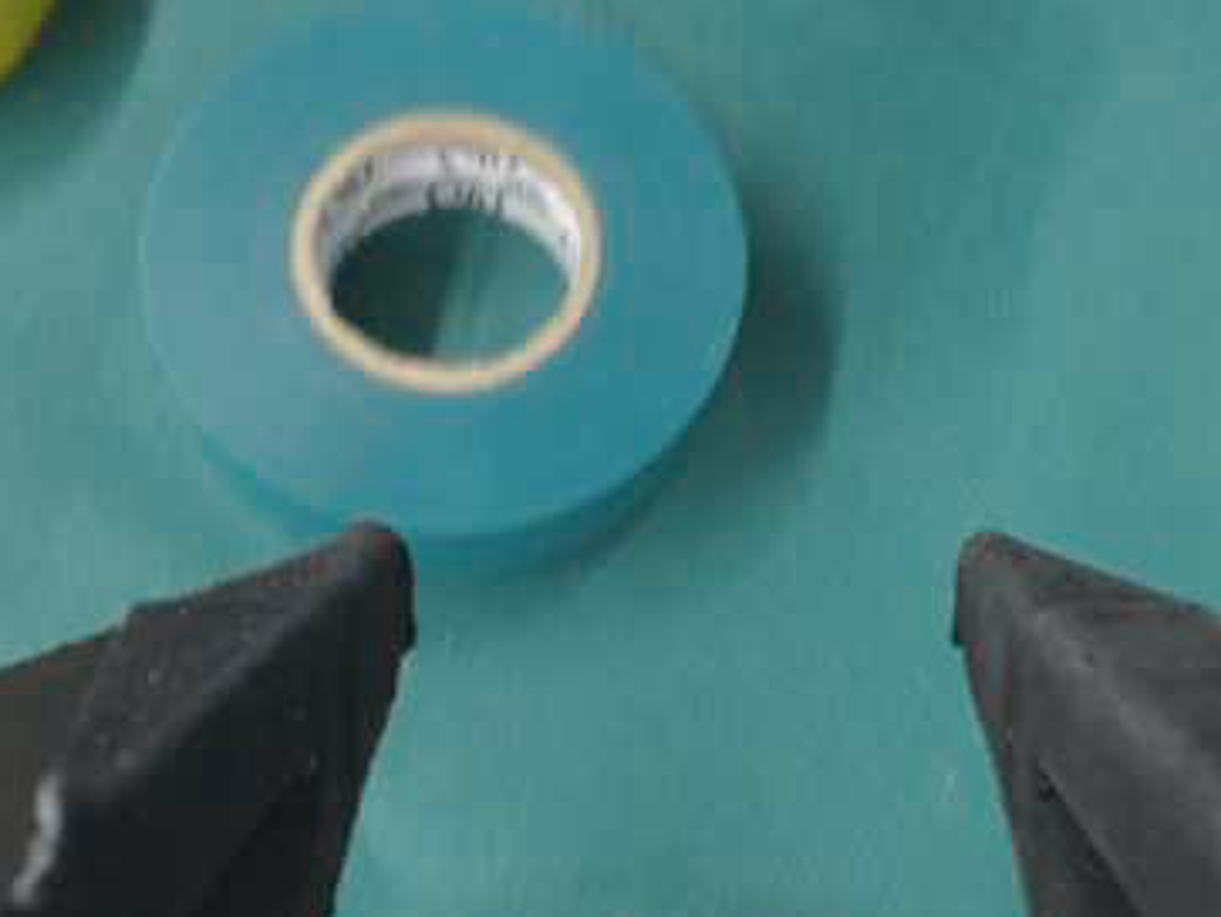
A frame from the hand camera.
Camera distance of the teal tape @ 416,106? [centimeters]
26.7
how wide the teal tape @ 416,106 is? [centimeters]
7.1
